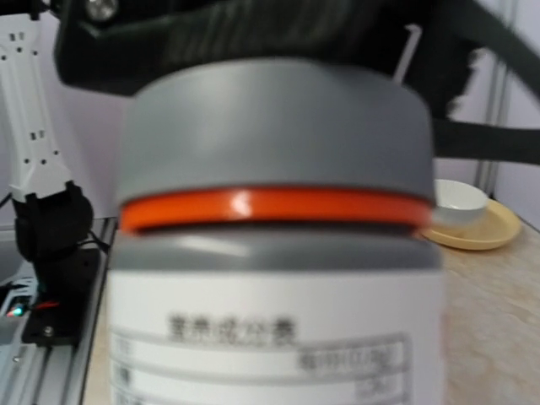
Looking through the camera, the spot at column 116, row 23 is about 8 cm away.
Between the spot at column 65, row 47 and the spot at column 489, row 68, the one closer to the camera is the spot at column 65, row 47.
From the camera's viewpoint, the closer of the spot at column 19, row 344 and the spot at column 486, row 148 is the spot at column 486, row 148.
